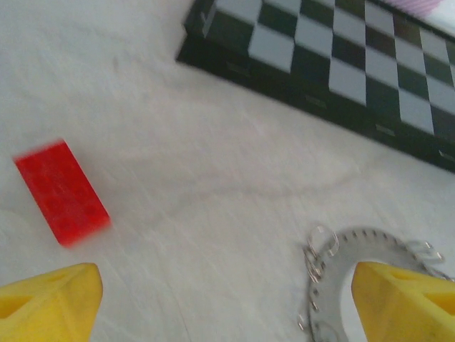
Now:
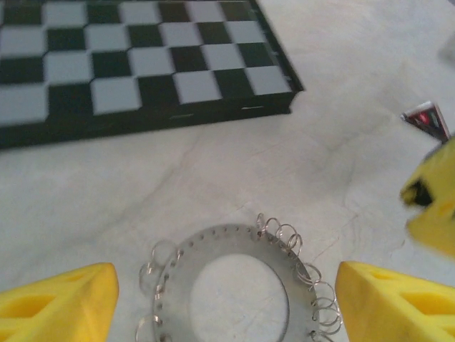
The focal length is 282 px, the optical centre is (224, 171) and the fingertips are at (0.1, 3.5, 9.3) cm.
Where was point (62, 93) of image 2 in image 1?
[304, 56]
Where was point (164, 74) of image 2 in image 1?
[392, 86]
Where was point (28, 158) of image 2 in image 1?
[238, 95]
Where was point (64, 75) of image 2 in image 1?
[310, 41]
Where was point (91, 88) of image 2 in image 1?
[330, 64]
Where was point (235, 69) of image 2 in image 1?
[450, 114]
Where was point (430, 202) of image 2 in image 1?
out of view
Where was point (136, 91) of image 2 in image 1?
[364, 87]
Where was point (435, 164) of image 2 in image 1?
out of view
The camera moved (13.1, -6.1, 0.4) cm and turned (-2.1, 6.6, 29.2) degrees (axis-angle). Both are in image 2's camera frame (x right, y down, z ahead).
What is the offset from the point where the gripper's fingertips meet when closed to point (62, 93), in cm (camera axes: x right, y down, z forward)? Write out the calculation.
Match in image 1: (304, 56)
Lens distortion: small
With the camera's turn undone = (304, 56) rotated by (2.1, -6.6, -29.2) degrees = (204, 29)
Disparity in x = 204 - 62 = 142 px
Pixels from centre = 204 - 224 = -20 px
Depth = (focal length * move right - pixels from centre * move ahead) / disparity = (282 * 13.1 - (-20) * 0.4) / 142 = (3694.2 - (-8)) / 142 = 3702.2 / 142 = 26.1 cm
Right of the camera = (x - centre x) * depth / focal length = (62 - 224) * 26.1 / 282 = -15.0 cm
Down from the camera = (y - centre y) * depth / focal length = (93 - 171) * 26.1 / 282 = -7.2 cm
From the fingertips = (right, down, depth) - fingertips = (-15.0, -7.2, 26.1) - (0.1, 3.5, 9.3) = (-15.1, -10.7, 16.8) cm
Between the fingers? no
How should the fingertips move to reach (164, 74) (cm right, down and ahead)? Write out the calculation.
Match in image 1: (392, 86)
Lens distortion: small
With the camera's turn undone = (392, 86) rotated by (2.1, -6.6, -29.2) degrees = (292, 18)
Disparity in x = 292 - 164 = 128 px
Pixels from centre = 292 - 224 = 68 px
Depth = (focal length * move right - pixels from centre * move ahead) / disparity = (282 * 13.1 - 68 * 0.4) / 128 = (3694.2 - 27.2) / 128 = 3667 / 128 = 28.6 cm
Right of the camera = (x - centre x) * depth / focal length = (164 - 224) * 28.6 / 282 = -6.1 cm
Down from the camera = (y - centre y) * depth / focal length = (74 - 171) * 28.6 / 282 = -9.8 cm
From the fingertips = (right, down, depth) - fingertips = (-6.1, -9.8, 28.6) - (0.1, 3.5, 9.3) = (-6.2, -13.3, 19.3) cm
Between the fingers? no
